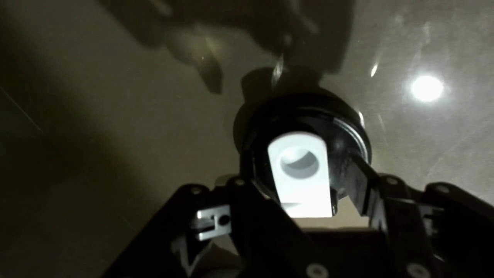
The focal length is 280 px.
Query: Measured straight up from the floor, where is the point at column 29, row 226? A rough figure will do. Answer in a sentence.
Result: The point at column 29, row 226 is 7 cm above the floor.
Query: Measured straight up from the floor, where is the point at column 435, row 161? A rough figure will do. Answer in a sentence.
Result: Measured up from the floor, the point at column 435, row 161 is at 0 cm.
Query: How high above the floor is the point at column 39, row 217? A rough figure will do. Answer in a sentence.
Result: The point at column 39, row 217 is 6 cm above the floor.
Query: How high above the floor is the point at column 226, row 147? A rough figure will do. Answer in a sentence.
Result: The point at column 226, row 147 is 0 cm above the floor.
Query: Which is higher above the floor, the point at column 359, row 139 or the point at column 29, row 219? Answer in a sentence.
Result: Of the point at column 359, row 139 and the point at column 29, row 219, the point at column 29, row 219 is higher.
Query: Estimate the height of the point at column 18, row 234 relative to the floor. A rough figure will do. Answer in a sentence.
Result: Measured up from the floor, the point at column 18, row 234 is at 8 cm.
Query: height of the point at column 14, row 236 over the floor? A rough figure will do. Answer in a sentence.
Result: Relative to the floor, the height of the point at column 14, row 236 is 8 cm.
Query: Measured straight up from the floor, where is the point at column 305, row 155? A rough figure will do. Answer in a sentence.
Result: Relative to the floor, the height of the point at column 305, row 155 is 4 cm.
